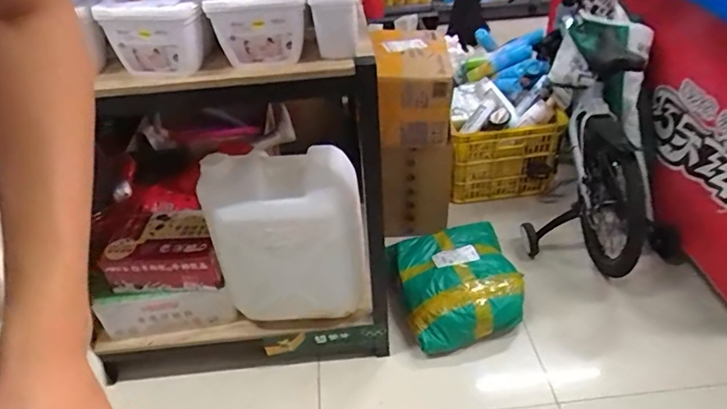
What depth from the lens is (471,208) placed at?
1.775 meters

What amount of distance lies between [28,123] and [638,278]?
1536 mm

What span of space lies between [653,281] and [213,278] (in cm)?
119.4

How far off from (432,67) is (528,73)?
497 millimetres

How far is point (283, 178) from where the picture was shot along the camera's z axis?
108.5 centimetres

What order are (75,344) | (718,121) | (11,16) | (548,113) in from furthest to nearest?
(548,113) > (718,121) > (11,16) > (75,344)

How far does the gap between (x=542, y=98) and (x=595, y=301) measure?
2.195 feet

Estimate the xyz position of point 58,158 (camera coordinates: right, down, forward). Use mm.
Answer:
(-202, -31, 332)

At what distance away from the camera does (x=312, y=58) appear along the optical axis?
88.0 cm

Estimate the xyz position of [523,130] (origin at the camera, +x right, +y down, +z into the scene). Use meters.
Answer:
(0.514, -0.235, 1.606)

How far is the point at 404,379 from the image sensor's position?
51.84 inches

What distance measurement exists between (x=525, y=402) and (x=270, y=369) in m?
0.653

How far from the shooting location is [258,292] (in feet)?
3.923

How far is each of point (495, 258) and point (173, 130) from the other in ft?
3.399

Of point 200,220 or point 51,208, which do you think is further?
point 200,220

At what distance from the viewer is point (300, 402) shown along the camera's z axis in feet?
4.192

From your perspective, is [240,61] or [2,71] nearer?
[2,71]

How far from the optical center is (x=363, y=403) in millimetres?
1270

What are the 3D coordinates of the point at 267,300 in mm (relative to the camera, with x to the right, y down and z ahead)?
(-231, 229, 1202)

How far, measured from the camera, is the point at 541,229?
5.047 ft

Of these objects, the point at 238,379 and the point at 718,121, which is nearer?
the point at 718,121

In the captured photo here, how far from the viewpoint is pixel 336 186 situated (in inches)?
41.86

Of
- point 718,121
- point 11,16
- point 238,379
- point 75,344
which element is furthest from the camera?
point 238,379
